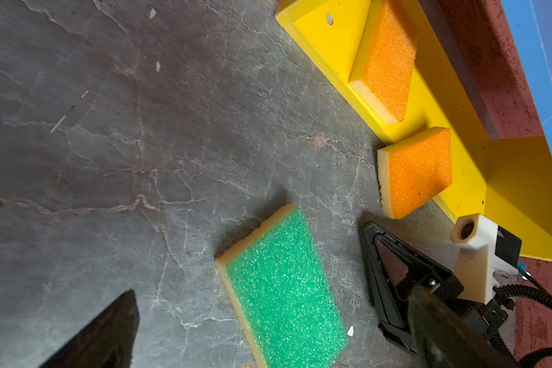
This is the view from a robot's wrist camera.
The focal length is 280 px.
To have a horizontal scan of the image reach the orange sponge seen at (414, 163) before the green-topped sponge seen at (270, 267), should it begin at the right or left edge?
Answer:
Right.
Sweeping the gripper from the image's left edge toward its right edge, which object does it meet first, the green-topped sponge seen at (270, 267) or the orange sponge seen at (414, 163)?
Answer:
The green-topped sponge.
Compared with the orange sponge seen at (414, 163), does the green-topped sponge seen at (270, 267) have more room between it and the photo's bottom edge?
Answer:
No.
